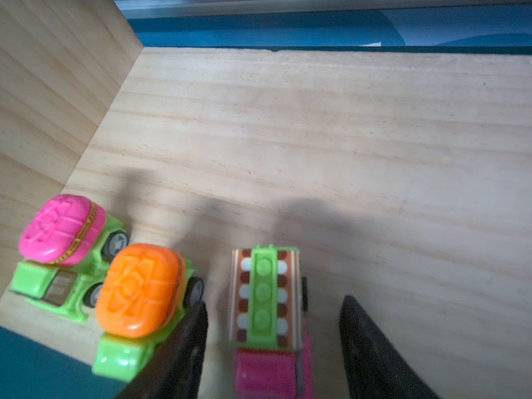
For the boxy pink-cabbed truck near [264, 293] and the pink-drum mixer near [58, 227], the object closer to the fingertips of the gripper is the boxy pink-cabbed truck.
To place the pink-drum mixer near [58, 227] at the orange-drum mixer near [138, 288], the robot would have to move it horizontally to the right in the image.
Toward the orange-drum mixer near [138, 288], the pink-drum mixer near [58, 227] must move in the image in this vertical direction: down.
